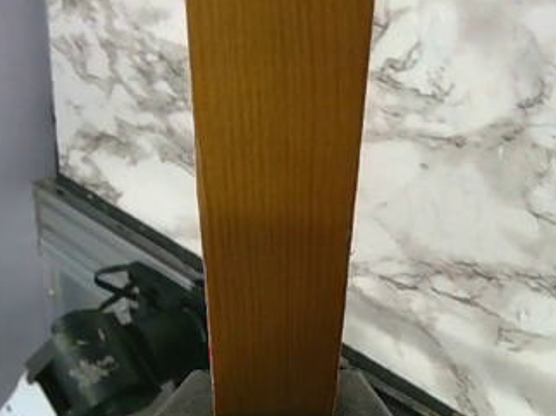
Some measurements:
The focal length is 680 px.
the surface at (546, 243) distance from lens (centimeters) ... 36.0
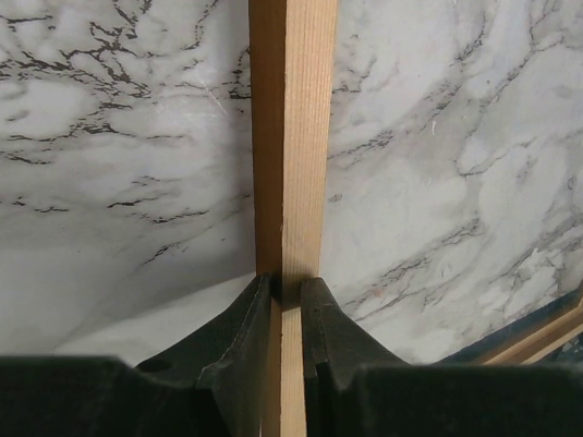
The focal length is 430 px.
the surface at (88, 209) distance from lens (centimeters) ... 11.9
